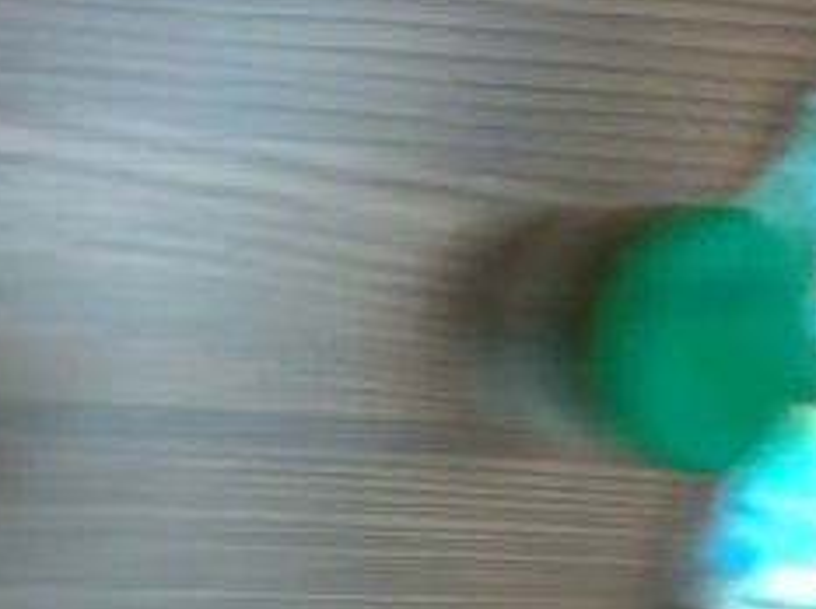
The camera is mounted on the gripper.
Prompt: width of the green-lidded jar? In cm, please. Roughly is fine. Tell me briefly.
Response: To fit around the green-lidded jar, the fingers should spread 9 cm.

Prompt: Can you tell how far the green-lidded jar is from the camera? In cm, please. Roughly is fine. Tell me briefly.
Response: From the viewpoint of this photo, the green-lidded jar is 26 cm away.

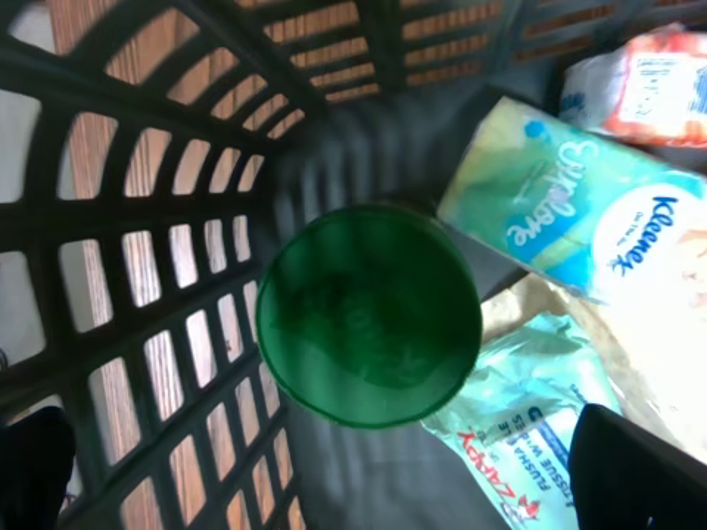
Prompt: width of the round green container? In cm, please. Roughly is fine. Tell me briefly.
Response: To fit around the round green container, the fingers should spread 6 cm.

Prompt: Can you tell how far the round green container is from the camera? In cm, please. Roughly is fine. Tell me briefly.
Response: From the viewpoint of this photo, the round green container is 14 cm away.

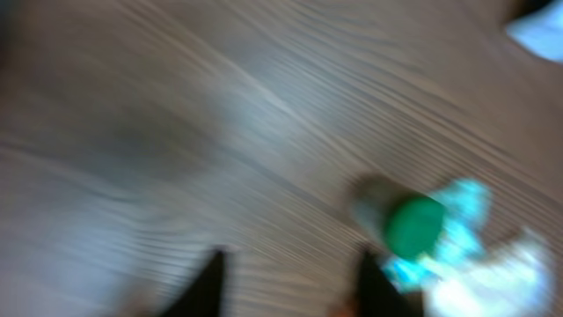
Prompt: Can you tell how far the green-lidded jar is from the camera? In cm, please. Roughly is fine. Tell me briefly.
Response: From the viewpoint of this photo, the green-lidded jar is 26 cm away.

